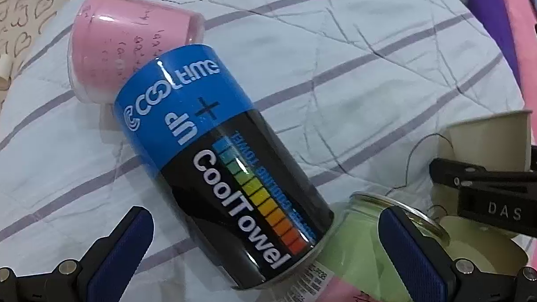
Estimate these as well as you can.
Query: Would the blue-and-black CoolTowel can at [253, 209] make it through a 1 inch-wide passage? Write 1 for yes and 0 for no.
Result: 0
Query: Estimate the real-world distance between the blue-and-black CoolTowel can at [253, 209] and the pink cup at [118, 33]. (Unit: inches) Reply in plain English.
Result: In the real scene, the blue-and-black CoolTowel can at [253, 209] and the pink cup at [118, 33] are separated by 4.0 inches, point to point.
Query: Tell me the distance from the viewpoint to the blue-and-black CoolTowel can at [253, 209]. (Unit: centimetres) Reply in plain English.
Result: The z-distance from the camera to the blue-and-black CoolTowel can at [253, 209] is 10.2 centimetres.
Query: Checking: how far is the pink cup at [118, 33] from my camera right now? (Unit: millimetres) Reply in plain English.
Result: The z-distance from the camera to the pink cup at [118, 33] is 113 millimetres.
